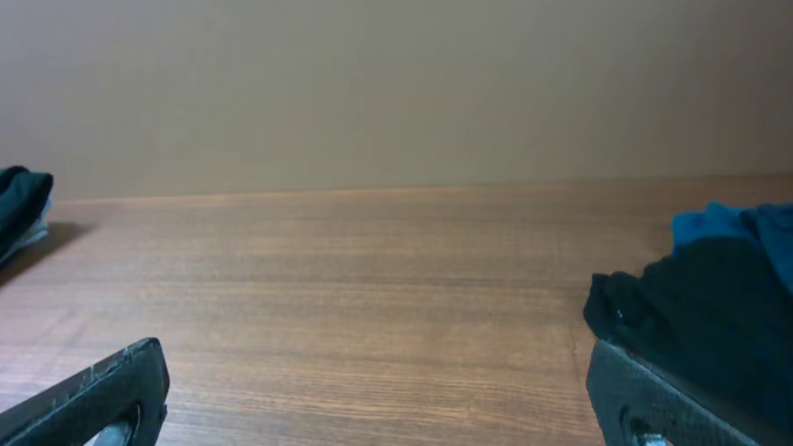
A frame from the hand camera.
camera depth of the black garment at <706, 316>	12 in
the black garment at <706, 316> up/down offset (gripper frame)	5 in down
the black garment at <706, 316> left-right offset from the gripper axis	9 in to the right
